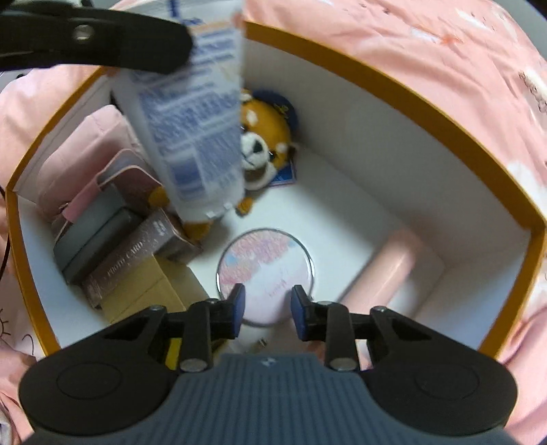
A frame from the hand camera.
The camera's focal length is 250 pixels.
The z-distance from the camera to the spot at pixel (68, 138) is 145mm.
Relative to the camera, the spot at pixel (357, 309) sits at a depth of 152mm.
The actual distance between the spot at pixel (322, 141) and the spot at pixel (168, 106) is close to 131mm.
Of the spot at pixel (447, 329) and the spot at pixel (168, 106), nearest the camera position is the spot at pixel (168, 106).
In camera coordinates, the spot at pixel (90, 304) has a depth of 146mm.
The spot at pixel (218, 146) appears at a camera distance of 108mm.
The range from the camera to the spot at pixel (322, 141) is 185mm.
